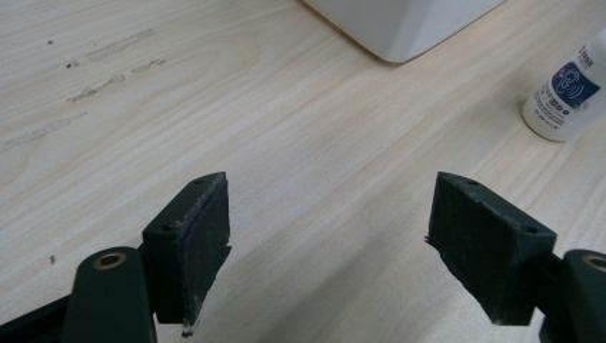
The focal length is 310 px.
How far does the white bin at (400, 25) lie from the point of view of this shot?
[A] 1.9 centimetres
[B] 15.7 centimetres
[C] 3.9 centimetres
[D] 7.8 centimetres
[B]
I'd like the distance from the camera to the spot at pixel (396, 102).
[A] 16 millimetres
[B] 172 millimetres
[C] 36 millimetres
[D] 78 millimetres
[B]
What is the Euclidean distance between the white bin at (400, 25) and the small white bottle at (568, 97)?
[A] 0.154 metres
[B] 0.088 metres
[B]
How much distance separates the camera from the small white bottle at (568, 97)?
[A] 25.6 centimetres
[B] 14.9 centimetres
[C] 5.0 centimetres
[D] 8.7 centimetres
[B]
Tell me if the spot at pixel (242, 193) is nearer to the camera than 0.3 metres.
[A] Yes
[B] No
[A]
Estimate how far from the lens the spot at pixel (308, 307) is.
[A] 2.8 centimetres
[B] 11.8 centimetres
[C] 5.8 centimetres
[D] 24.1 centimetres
[B]
